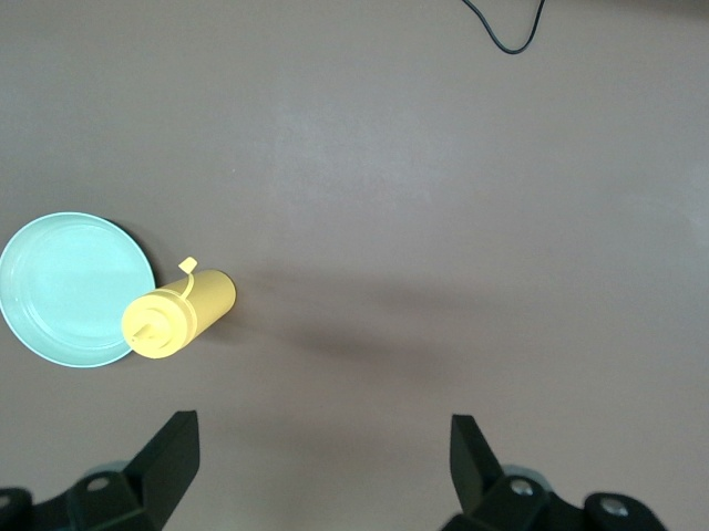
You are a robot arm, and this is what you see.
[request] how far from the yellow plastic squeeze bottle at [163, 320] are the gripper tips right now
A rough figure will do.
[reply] The fingertips are 28 cm from the yellow plastic squeeze bottle at [163, 320].
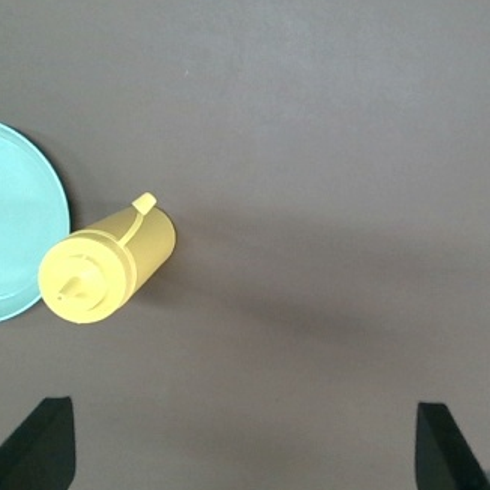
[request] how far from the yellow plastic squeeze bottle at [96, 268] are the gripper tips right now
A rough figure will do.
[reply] The fingertips are 26 cm from the yellow plastic squeeze bottle at [96, 268].
